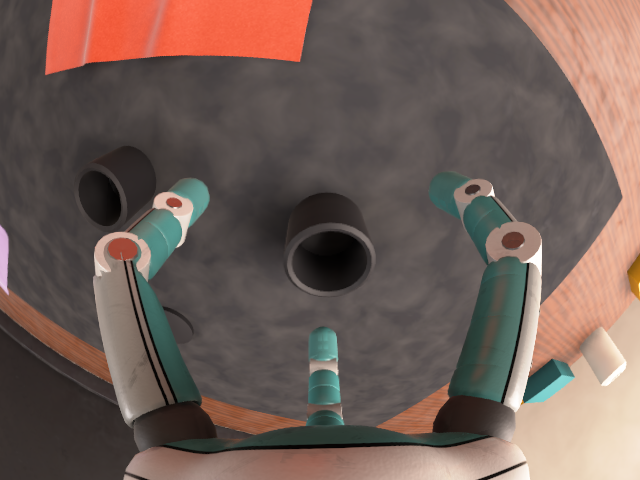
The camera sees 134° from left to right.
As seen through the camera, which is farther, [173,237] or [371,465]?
[173,237]

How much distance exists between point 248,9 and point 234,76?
53 millimetres

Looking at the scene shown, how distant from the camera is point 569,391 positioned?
1093 mm

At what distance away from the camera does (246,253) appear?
249 mm

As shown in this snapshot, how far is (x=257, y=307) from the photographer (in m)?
0.287

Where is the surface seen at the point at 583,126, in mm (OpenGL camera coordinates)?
(282, 121, -175)

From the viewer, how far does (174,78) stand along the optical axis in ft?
0.532

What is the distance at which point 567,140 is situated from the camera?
7.33 inches

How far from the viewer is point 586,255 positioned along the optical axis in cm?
27.7

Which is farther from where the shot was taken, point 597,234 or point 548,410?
point 548,410

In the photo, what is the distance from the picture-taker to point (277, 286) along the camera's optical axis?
271 millimetres

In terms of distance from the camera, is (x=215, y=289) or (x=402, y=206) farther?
(x=215, y=289)

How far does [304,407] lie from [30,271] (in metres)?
0.540

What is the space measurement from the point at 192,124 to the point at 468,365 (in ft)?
0.727

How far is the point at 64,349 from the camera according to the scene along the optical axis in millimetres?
387

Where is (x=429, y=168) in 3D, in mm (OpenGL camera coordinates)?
(91, 59, -209)

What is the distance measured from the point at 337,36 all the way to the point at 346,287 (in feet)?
0.611

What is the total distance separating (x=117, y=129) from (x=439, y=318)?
401 millimetres

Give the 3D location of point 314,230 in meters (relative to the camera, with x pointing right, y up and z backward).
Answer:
(-0.004, 0.006, -0.176)

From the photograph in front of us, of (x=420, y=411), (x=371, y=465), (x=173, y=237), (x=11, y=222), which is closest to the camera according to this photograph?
(x=371, y=465)

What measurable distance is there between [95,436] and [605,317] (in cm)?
123.6

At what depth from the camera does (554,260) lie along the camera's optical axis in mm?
270

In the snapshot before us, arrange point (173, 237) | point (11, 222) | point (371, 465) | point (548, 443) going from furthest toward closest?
point (548, 443)
point (11, 222)
point (173, 237)
point (371, 465)
